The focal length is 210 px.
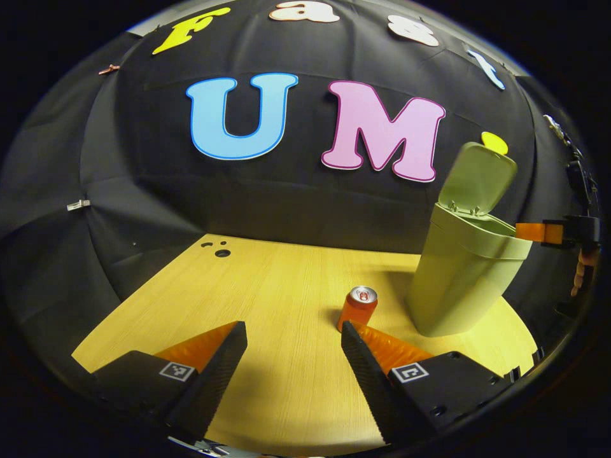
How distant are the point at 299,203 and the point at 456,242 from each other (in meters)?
0.46

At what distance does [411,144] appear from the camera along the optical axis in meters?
0.49

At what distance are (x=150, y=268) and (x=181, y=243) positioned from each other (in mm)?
184

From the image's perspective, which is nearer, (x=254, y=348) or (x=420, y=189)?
(x=254, y=348)

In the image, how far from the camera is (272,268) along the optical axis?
1.898 ft

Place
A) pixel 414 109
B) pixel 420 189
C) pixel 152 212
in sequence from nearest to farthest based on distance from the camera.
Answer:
pixel 414 109
pixel 420 189
pixel 152 212

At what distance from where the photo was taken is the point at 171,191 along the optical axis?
2.000ft

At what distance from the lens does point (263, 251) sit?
66.9cm

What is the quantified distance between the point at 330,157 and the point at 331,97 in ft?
0.68

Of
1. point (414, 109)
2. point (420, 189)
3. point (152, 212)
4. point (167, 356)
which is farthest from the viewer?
point (152, 212)

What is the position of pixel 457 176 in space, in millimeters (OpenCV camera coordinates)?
(355, -140, 361)

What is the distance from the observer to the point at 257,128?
1.647 ft

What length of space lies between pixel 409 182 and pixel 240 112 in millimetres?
548

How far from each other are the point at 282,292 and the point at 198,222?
452 millimetres

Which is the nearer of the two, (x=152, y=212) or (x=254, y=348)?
(x=254, y=348)

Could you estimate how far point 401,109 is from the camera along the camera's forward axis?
1.452ft

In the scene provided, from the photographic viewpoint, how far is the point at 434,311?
31.7cm

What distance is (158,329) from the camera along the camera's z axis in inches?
11.21

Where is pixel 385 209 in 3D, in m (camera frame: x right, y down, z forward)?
(0.252, -0.070, 0.606)

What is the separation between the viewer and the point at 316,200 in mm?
619

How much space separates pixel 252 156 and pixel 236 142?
0.236ft

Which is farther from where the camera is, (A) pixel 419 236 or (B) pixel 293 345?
(A) pixel 419 236

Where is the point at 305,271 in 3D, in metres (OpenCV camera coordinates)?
(0.000, 0.139, 0.577)
